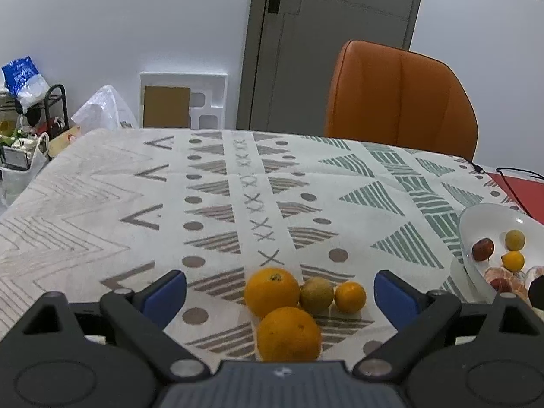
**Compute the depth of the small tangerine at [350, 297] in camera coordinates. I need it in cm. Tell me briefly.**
23.3 cm or so.

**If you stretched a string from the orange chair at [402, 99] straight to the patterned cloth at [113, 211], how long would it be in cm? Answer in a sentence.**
The distance is about 75.2 cm.

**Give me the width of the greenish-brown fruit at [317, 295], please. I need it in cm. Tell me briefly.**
Best guess: 2.6 cm.

